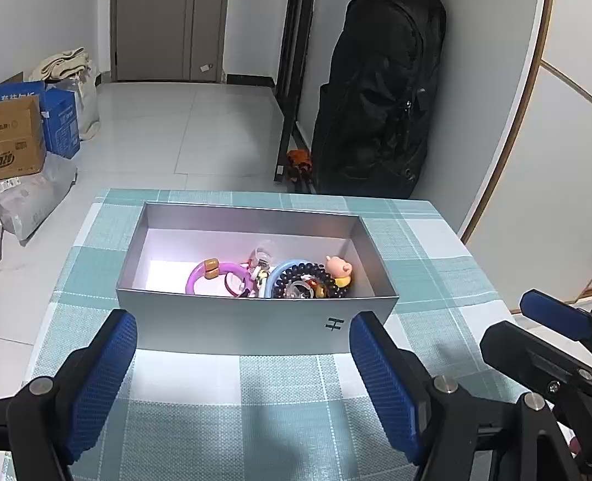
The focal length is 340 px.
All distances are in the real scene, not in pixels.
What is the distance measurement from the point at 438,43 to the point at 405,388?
571mm

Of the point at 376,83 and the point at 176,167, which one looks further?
the point at 176,167

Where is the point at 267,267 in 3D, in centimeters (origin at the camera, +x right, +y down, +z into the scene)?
(-2.4, 2.3, 28.6)

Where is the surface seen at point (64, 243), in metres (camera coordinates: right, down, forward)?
(-0.662, 0.013, 0.816)

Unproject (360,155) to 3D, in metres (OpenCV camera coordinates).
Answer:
(0.115, -0.147, 0.580)

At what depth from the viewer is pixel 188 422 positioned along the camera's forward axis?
18.3 centimetres

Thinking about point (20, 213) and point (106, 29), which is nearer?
point (20, 213)

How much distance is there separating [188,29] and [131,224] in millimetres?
2298

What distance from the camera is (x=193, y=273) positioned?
26.9 centimetres

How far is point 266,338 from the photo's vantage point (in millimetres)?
222

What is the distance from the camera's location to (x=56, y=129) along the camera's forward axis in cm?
97.3

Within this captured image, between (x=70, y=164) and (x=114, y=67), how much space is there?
1.513 m

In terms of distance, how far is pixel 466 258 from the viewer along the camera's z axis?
37.6 cm

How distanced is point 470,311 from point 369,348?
26.3 cm

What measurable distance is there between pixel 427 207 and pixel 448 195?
12.1cm

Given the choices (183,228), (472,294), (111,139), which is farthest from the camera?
(111,139)

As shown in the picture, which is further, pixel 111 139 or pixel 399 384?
pixel 111 139

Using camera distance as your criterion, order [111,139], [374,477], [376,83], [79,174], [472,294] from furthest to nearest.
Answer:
1. [111,139]
2. [79,174]
3. [376,83]
4. [472,294]
5. [374,477]

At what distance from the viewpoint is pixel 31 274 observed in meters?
0.697

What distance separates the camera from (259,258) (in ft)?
0.949

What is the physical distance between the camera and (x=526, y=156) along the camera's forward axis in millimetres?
441

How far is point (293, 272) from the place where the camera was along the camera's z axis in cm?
26.8

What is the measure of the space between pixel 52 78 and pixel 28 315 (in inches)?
38.51
